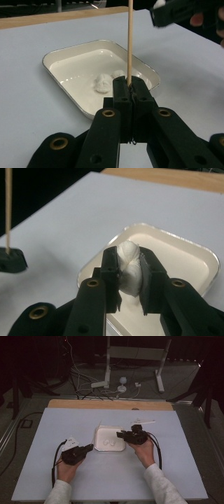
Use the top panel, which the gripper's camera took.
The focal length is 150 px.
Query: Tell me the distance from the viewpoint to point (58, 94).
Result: Roughly 21.2 cm from the viewpoint.
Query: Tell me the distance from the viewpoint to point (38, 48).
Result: Roughly 28.1 cm from the viewpoint.
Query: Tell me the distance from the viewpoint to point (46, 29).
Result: Roughly 33.8 cm from the viewpoint.
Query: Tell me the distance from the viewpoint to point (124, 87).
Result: Roughly 9.5 cm from the viewpoint.
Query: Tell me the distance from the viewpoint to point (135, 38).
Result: Roughly 38.5 cm from the viewpoint.
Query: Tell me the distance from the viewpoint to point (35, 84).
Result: Roughly 21.8 cm from the viewpoint.
